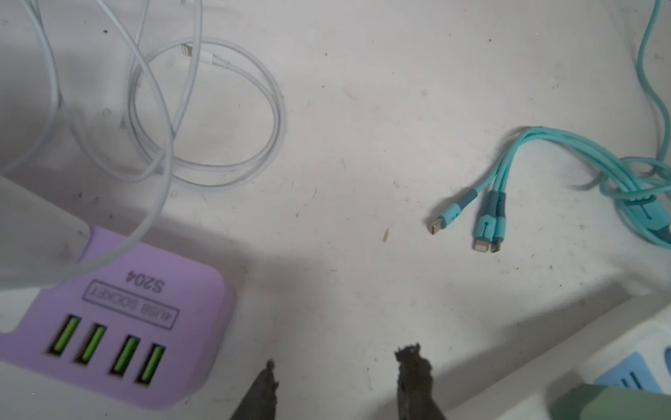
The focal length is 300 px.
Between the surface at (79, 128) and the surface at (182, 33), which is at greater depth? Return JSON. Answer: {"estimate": "surface at (182, 33)"}
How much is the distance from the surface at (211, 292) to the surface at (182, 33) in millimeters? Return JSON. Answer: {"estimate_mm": 165}
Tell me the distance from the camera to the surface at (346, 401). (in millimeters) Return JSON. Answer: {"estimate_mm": 140}
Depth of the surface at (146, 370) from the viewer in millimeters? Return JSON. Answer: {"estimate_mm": 105}
